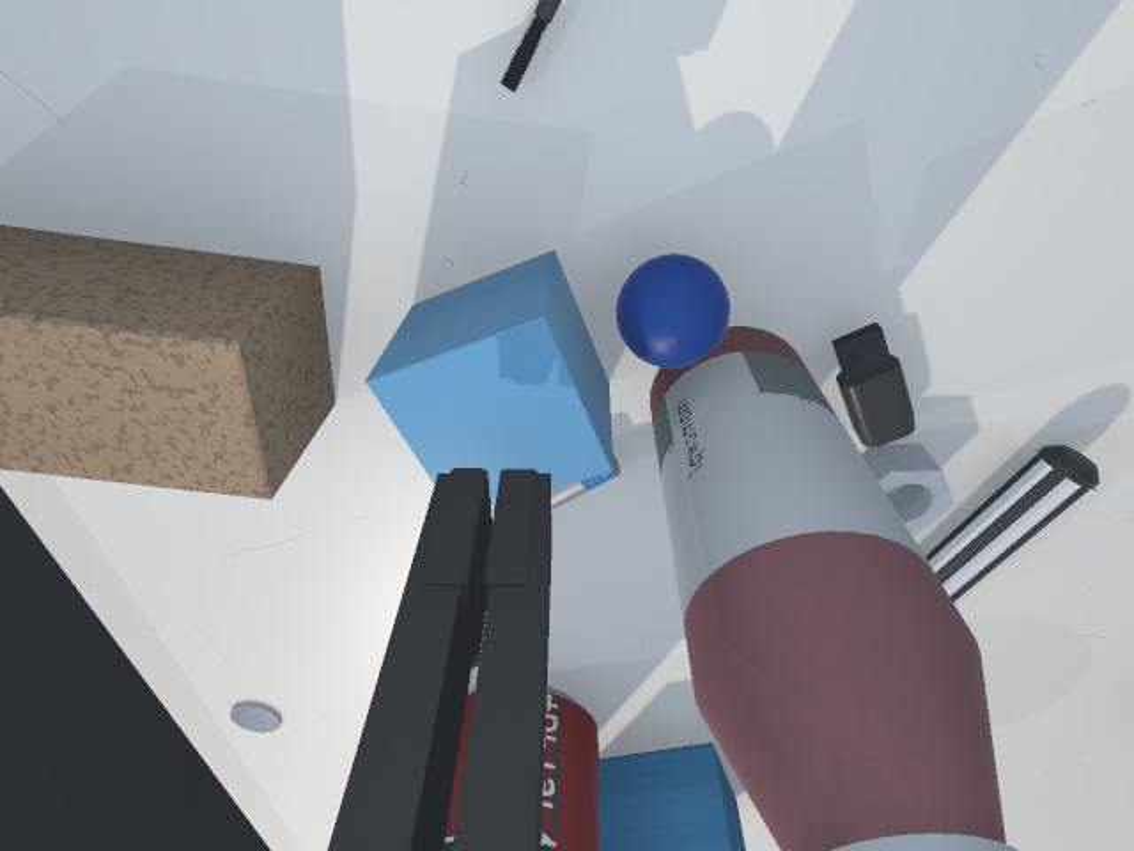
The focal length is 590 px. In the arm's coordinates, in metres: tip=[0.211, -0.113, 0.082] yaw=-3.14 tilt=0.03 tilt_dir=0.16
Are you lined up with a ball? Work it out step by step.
Ball: at (672, 311)
Going straight down, the gripper lands at: (509, 450)
Offset right in the picture ≈ 0.037 m
Offset up in the picture ≈ 0.028 m
Picture right, in the arm's axes = (cos(yaw), sin(yaw)) = (cos(-3.14), sin(-3.14)) = (-1.000, -0.002)
Picture up, in the arm's axes = (-sin(yaw), cos(yaw)) = (0.002, -1.000)
Move = offset right * picture right + offset up * picture up = 0.037 * (-1.000, -0.002) + 0.028 * (0.002, -1.000) = (-0.037, -0.028) m
Target = tip + move = (0.211, -0.113) + (-0.037, -0.028) = (0.174, -0.141) m
Distance to move = sqrt((-0.037)^2 + (-0.028)^2) = 0.046 m
Lined up (within 0.02 m)? 0.046 >= 0.02, so no
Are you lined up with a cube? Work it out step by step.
Cube: at (500, 380)
Going straight down, the gripper lands at: (509, 450)
Offset right in the picture ≈ -0.001 m
Offset up in the picture ≈ 0.019 m
Picture right, in the arm's axes = (cos(yaw), sin(yaw)) = (cos(-3.14), sin(-3.14)) = (-1.000, -0.002)
Picture up, in the arm's axes = (-sin(yaw), cos(yaw)) = (0.002, -1.000)
Move = offset right * picture right + offset up * picture up = -0.001 * (-1.000, -0.002) + 0.019 * (0.002, -1.000) = (0.001, -0.019) m
Target = tip + move = (0.211, -0.113) + (0.001, -0.019) = (0.212, -0.132) m
Distance to move = sqrt(0.001^2 + (-0.019)^2) = 0.019 m
Lined up (within 0.02 m)? 0.019 < 0.02, so yes
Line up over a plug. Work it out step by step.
Plug: at (874, 387)
Going straight down, the gripper lands at: (509, 450)
Offset right in the picture ≈ 0.097 m
Offset up in the picture ≈ 0.000 m
Picture right, in the arm's axes = (cos(yaw), sin(yaw)) = (cos(-3.14), sin(-3.14)) = (-1.000, -0.002)
Picture up, in the arm's axes = (-sin(yaw), cos(yaw)) = (0.002, -1.000)
Move = offset right * picture right + offset up * picture up = 0.097 * (-1.000, -0.002) + 0.000 * (0.002, -1.000) = (-0.097, 0.000) m
Target = tip + move = (0.211, -0.113) + (-0.097, 0.000) = (0.114, -0.113) m
Distance to move = sqrt((-0.097)^2 + 0.000^2) = 0.097 m
Lined up before moving (within 0.02 m)? 0.097 >= 0.02, so no
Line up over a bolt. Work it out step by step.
Bolt: at (528, 43)
Going straight down, the gripper lands at: (509, 450)
Offset right in the picture ≈ 0.004 m
Offset up in the picture ≈ 0.078 m
Picture right, in the arm's axes = (cos(yaw), sin(yaw)) = (cos(-3.14), sin(-3.14)) = (-1.000, -0.002)
Picture up, in the arm's axes = (-sin(yaw), cos(yaw)) = (0.002, -1.000)
Move = offset right * picture right + offset up * picture up = 0.004 * (-1.000, -0.002) + 0.078 * (0.002, -1.000) = (-0.004, -0.078) m
Target = tip + move = (0.211, -0.113) + (-0.004, -0.078) = (0.207, -0.191) m
Distance to move = sqrt((-0.004)^2 + (-0.078)^2) = 0.078 m
Lined up before moving (within 0.02 m)? 0.078 >= 0.02, so no
